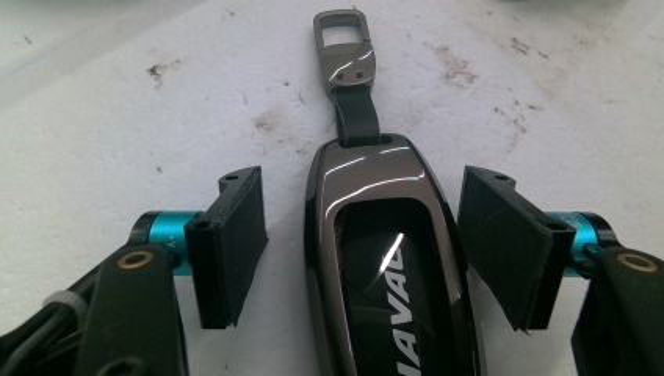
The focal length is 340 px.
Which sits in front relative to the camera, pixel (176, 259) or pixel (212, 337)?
pixel (176, 259)
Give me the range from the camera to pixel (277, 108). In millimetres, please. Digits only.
125
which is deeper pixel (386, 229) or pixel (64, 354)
pixel (386, 229)
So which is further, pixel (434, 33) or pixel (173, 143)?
pixel (434, 33)
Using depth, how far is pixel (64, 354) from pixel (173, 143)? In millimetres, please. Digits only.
79
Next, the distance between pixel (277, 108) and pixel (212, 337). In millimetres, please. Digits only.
78
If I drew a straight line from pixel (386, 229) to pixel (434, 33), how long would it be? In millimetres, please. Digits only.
98
